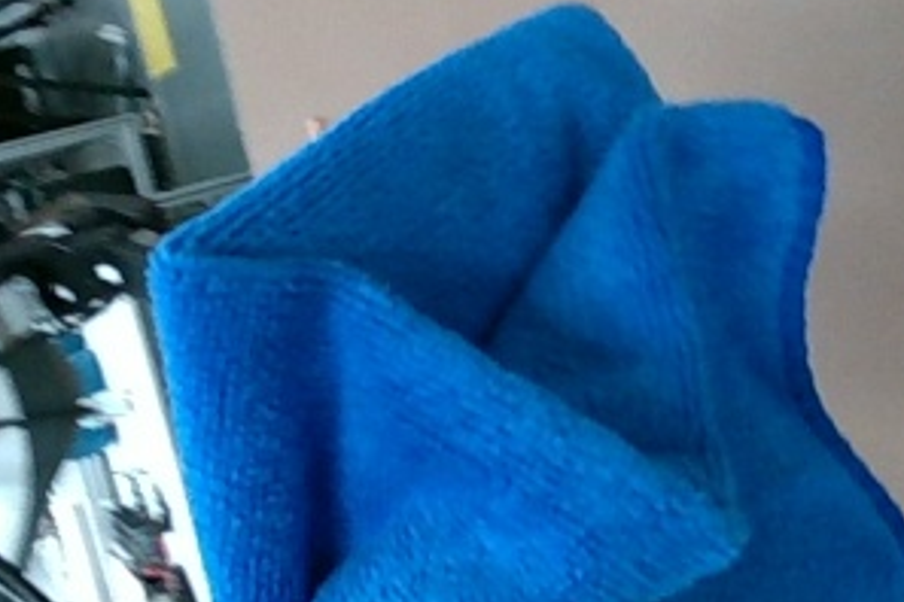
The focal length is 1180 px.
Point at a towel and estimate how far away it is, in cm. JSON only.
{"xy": [543, 533], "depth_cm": 12.7}
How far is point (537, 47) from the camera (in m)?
0.162
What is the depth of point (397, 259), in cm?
14.8
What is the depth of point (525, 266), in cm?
15.3
